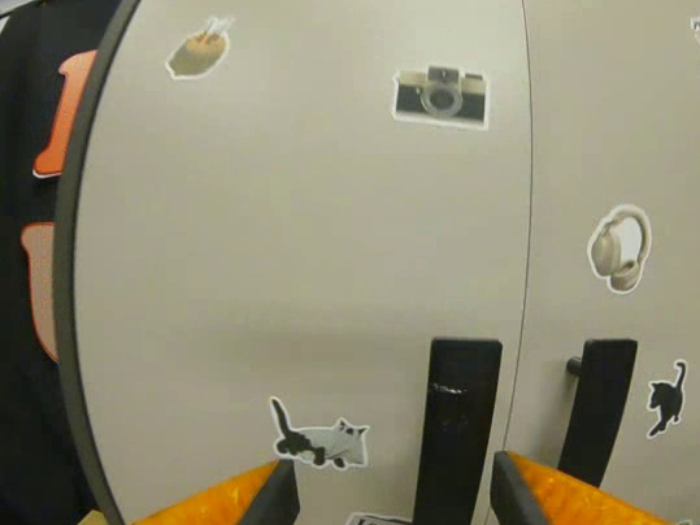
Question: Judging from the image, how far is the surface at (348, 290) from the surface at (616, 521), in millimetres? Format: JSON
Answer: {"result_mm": 177}

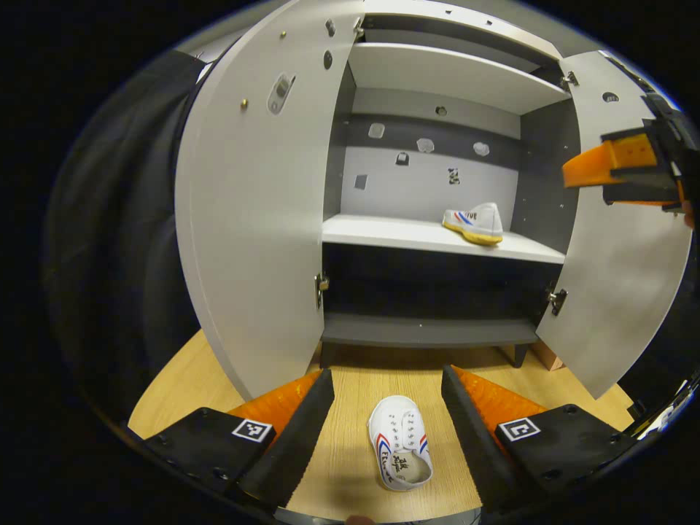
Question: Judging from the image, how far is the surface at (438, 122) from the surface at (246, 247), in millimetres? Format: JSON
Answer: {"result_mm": 577}

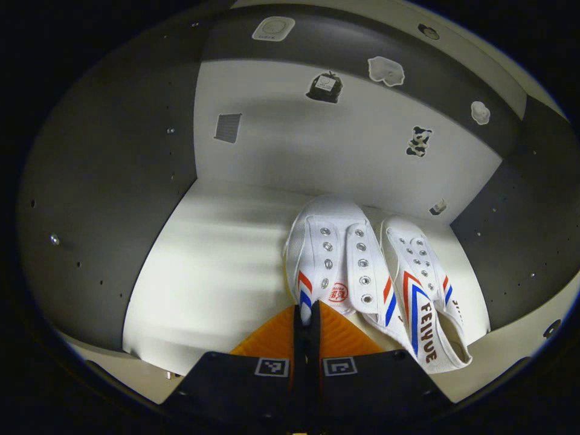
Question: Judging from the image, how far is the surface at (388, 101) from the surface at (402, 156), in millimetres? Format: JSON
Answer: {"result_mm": 89}

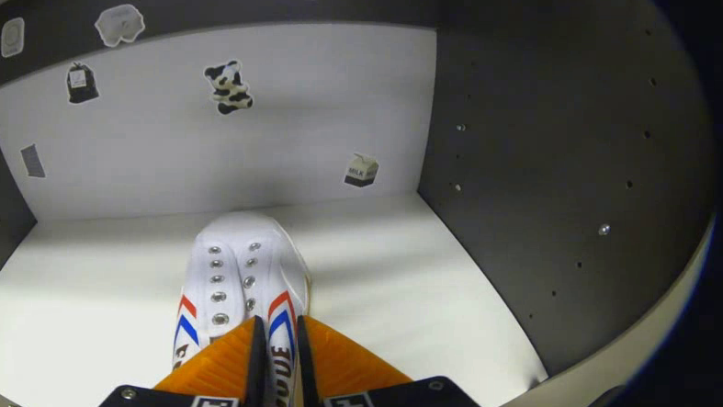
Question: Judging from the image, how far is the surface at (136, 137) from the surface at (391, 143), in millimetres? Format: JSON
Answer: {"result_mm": 270}

